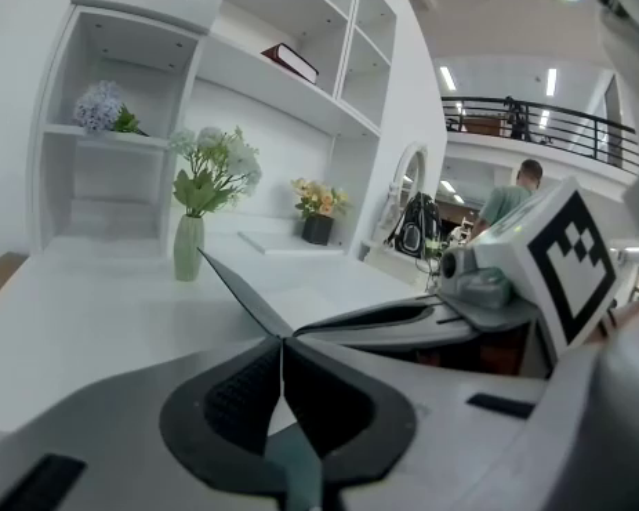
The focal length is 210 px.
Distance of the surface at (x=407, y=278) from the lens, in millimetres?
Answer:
approximately 1292mm
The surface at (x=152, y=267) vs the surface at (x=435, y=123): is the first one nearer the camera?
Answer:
yes
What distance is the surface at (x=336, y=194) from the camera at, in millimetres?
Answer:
approximately 726mm
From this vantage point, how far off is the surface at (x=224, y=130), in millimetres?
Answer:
approximately 577mm
